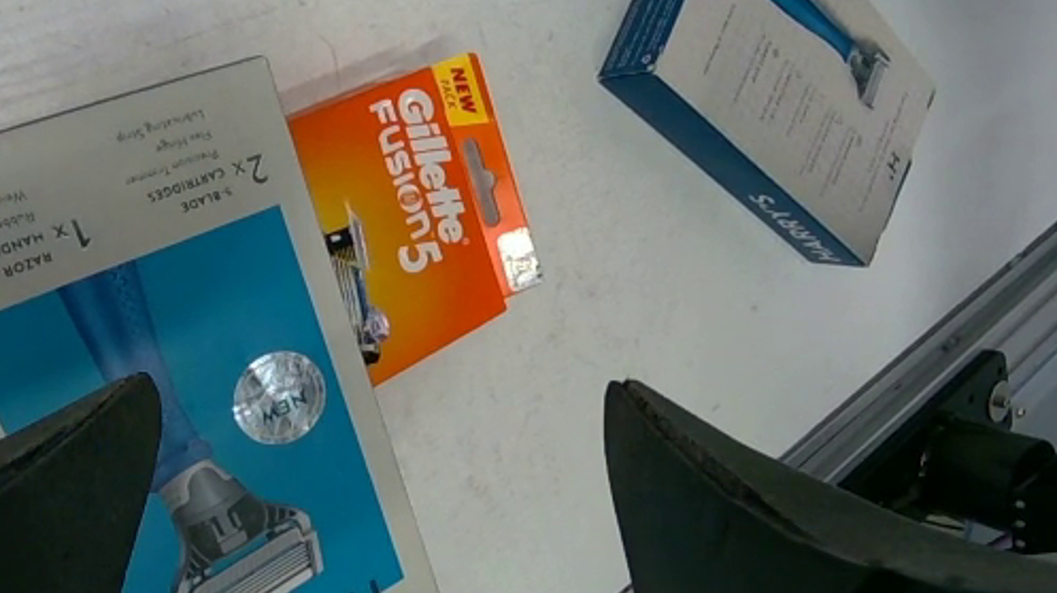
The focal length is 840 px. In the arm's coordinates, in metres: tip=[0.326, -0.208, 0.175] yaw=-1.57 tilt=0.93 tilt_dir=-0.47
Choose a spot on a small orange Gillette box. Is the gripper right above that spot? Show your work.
Small orange Gillette box: at (405, 160)
Where the gripper would land: (215, 328)
Gap right in the picture ≈ 0.080 m
Gap up in the picture ≈ 0.051 m
Picture right, in the arm's axes = (cos(yaw), sin(yaw)) = (cos(-1.57), sin(-1.57)) = (0.001, -1.000)
Picture up, in the arm's axes = (-sin(yaw), cos(yaw)) = (1.000, 0.001)
Move = gap right × picture right + gap up × picture up = 0.080 × (0.001, -1.000) + 0.051 × (1.000, 0.001) = (0.051, -0.080) m
Target = tip + move = (0.326, -0.208) + (0.051, -0.080) = (0.377, -0.288) m
Length of the move = √(0.051² + (-0.080)²) = 0.095 m
Lined up (within 0.02 m)? 0.095 ≥ 0.02, so no
